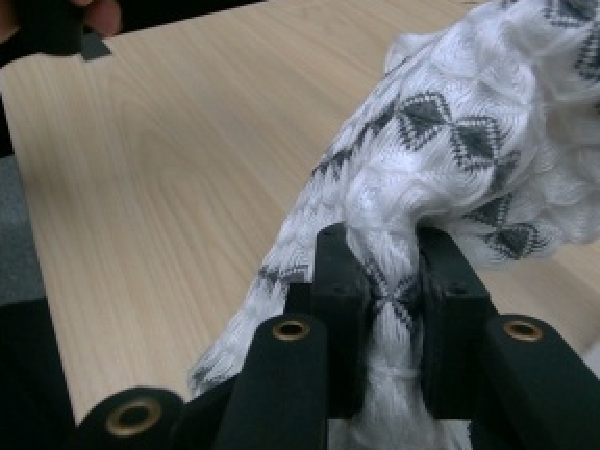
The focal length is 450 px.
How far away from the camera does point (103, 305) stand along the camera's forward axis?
191 mm

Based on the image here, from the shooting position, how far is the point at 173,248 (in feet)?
0.69

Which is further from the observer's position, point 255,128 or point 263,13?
point 263,13

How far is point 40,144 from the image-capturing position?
0.913 ft

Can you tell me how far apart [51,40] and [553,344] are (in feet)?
0.70

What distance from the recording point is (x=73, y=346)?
179 millimetres

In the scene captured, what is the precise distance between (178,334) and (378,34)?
290mm

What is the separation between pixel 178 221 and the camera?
22.3 cm

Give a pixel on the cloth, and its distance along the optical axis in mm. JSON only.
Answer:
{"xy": [567, 115], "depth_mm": 78}

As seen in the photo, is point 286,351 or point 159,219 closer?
point 286,351

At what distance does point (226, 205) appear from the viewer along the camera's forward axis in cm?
22.9

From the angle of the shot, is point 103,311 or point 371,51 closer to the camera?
point 103,311

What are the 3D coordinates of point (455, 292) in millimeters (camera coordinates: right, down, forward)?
(26, 11, 73)

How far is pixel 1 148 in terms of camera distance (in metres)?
1.16

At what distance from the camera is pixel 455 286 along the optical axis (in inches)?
2.92

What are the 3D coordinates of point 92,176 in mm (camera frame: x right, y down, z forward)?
(-111, -26, 253)

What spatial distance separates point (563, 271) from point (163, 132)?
22.9 cm

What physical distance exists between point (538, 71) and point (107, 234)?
198mm
